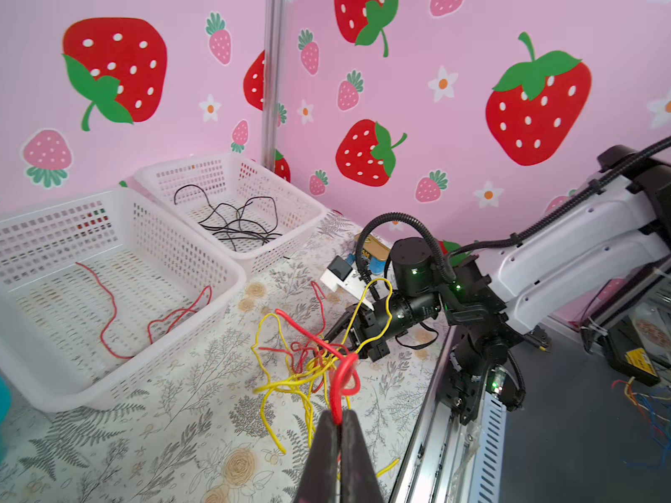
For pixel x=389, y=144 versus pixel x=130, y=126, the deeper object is pixel x=389, y=144.
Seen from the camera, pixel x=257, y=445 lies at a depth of 373 millimetres.
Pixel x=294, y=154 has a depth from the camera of 938 millimetres.
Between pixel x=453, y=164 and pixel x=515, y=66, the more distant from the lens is pixel x=453, y=164.
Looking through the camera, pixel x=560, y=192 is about 601 millimetres away.
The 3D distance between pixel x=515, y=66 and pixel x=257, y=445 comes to 763 millimetres.
